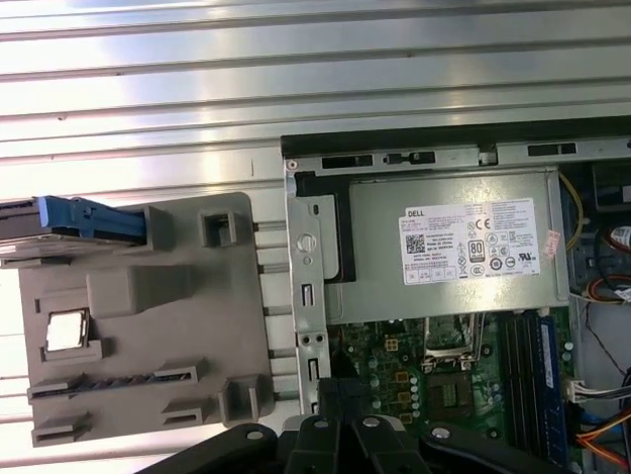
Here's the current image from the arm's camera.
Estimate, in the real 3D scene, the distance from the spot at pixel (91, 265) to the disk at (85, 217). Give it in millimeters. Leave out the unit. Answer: 141
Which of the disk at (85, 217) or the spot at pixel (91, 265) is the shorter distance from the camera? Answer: disk at (85, 217)
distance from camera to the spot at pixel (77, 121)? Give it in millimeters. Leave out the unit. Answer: 379
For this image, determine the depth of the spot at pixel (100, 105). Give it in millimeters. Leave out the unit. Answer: 380
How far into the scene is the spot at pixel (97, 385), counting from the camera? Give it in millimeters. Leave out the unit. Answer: 343
